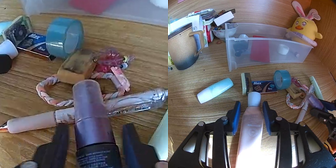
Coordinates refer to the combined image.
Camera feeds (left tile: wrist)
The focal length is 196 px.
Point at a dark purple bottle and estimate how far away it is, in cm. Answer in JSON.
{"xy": [97, 156], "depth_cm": 9.5}
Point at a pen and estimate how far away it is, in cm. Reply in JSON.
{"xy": [47, 120], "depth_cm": 13.7}
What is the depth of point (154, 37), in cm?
19.9
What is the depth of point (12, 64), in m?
0.195
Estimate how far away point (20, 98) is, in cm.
16.5
